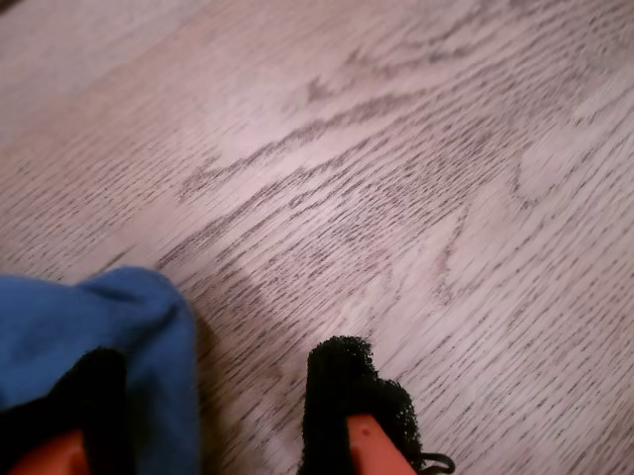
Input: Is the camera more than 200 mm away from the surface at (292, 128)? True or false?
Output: false
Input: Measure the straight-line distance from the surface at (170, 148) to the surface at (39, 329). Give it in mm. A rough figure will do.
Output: 77 mm
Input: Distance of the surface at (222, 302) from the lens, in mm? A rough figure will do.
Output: 109 mm
